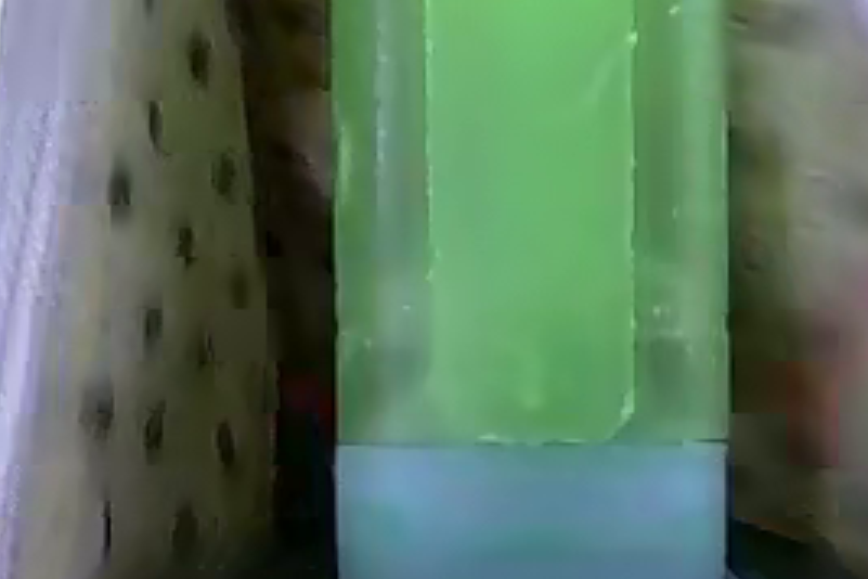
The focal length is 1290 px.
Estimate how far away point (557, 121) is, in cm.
7.9
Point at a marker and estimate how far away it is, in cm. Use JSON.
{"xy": [528, 304], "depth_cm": 8.0}
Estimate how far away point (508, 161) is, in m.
0.079
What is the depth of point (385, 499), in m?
0.082
